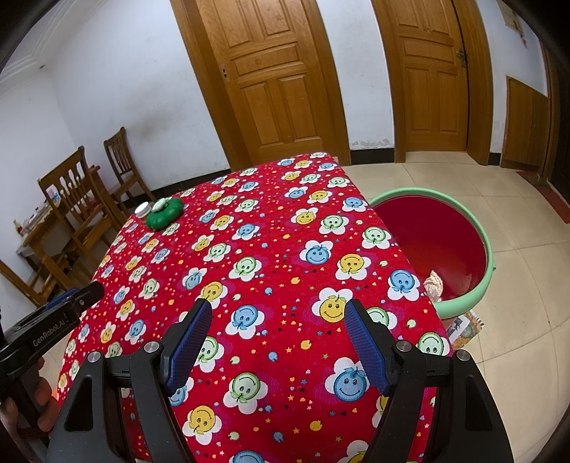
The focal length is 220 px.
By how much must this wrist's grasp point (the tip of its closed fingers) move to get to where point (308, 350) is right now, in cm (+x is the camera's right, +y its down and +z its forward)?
(2.3, 5.4, 4.2)

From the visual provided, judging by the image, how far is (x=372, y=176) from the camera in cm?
139.2

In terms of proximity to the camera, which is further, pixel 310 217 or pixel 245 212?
pixel 245 212

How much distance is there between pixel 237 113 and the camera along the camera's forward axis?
159.4 centimetres

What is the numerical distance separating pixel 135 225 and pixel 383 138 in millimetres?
1608

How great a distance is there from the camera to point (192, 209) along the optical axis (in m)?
0.425

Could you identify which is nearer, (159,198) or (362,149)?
(362,149)

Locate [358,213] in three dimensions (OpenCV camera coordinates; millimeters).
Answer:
(105, -41, 281)

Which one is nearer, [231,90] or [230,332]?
[230,332]

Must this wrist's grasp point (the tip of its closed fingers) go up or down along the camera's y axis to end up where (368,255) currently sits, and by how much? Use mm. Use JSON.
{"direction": "up", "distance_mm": 24}

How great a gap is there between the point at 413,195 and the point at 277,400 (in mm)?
373

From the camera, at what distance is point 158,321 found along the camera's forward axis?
9.13 inches

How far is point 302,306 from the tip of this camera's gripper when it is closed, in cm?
8.2

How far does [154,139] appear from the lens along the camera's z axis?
1609 mm

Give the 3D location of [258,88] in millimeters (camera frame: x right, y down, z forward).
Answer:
(-168, -1223, 1423)

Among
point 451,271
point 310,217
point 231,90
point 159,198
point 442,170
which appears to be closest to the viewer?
point 310,217

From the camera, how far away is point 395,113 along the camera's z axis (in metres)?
1.194

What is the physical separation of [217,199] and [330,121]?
148.3 cm

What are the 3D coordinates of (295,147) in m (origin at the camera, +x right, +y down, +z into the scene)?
(0.134, -0.816, 1.746)

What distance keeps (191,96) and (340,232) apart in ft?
5.624

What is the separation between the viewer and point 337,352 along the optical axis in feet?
0.532

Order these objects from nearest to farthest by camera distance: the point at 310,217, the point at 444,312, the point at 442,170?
the point at 444,312, the point at 310,217, the point at 442,170

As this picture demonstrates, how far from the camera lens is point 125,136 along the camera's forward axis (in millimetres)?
1574

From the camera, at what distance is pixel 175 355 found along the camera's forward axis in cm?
6.7

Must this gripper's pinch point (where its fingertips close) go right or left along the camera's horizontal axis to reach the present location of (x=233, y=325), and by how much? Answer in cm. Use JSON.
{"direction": "left", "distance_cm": 4.8}

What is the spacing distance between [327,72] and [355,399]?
1591 mm

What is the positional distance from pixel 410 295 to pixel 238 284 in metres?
0.184
